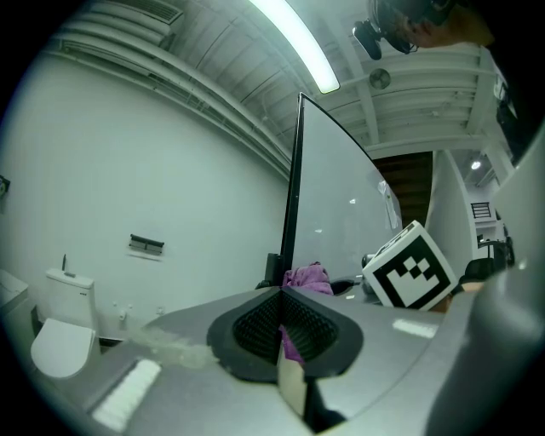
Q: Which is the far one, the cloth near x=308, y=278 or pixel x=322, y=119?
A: Pixel x=322, y=119.
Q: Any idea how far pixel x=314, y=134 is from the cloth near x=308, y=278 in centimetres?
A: 38.2 centimetres.
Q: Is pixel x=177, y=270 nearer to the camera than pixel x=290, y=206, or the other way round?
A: Pixel x=290, y=206.
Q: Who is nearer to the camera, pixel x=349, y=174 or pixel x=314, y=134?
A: Pixel x=314, y=134.
